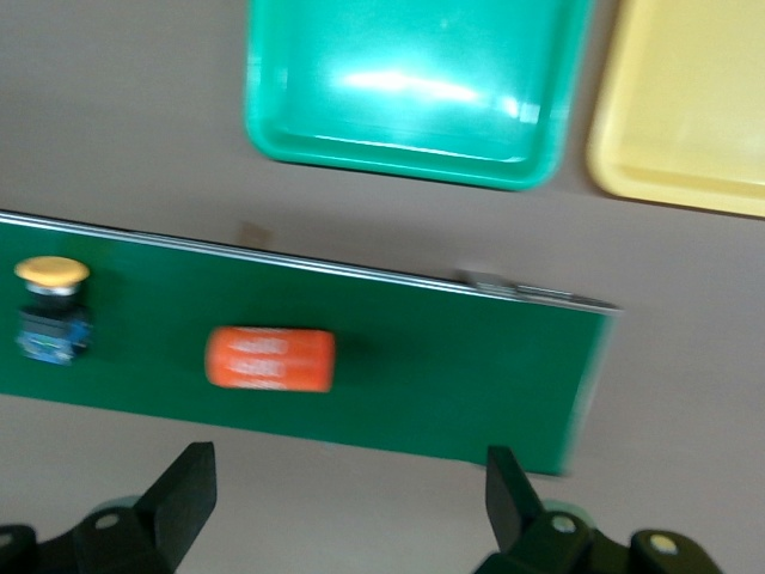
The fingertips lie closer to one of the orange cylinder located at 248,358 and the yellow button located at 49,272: the orange cylinder.
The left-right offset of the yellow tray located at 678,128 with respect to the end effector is 25.7 cm to the right.
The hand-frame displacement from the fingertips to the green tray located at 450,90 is 6.6 cm to the right, 19.6 cm up and 23.7 cm forward.
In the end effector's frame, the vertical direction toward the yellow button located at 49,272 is up.
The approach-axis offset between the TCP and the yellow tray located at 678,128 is 23.7 cm.
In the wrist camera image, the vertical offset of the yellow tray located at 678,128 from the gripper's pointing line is 16.7 cm up.
